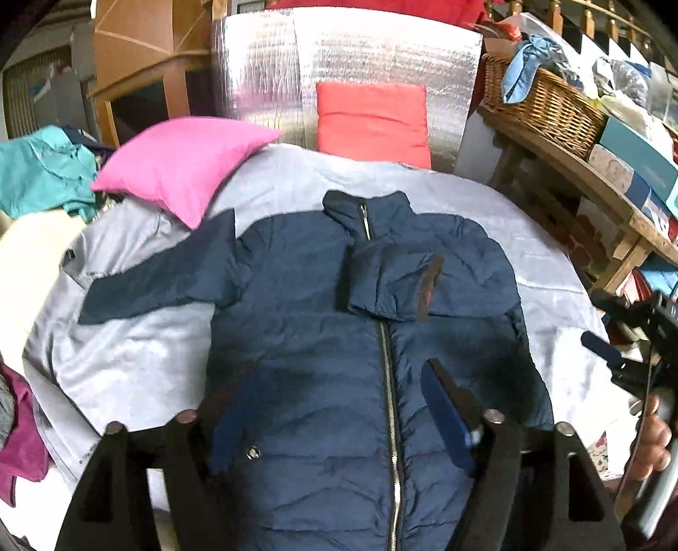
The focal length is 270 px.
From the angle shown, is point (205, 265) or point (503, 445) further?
point (205, 265)

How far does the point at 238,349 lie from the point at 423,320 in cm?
25.4

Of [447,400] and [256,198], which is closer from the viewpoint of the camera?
[447,400]

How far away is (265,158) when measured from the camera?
0.663 meters

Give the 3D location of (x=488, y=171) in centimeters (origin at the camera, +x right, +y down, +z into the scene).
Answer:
(70.9, -50.7, 107.8)

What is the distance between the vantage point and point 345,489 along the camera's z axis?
212 millimetres

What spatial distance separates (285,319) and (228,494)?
0.242m

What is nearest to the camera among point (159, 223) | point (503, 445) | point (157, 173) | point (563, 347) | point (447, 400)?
point (503, 445)

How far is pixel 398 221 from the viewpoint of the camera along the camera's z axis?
1.671 feet

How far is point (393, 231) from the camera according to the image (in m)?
0.494

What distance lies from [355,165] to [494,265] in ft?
1.681

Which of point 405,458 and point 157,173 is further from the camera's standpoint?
point 157,173

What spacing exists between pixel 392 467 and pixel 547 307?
1.382 feet

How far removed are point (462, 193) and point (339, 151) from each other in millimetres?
414

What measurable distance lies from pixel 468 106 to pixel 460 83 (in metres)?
0.103

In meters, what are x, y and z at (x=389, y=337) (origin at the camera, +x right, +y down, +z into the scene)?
(0.067, 0.082, 0.350)

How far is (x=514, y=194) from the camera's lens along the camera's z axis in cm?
107.2

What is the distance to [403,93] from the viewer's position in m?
0.819

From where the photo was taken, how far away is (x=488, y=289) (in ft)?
1.281

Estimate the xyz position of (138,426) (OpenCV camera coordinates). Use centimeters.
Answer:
(-27.3, 20.0, 24.8)

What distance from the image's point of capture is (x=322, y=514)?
188 mm

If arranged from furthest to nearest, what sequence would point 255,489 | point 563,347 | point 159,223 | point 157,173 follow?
point 159,223 → point 157,173 → point 563,347 → point 255,489

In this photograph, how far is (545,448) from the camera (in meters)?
0.051
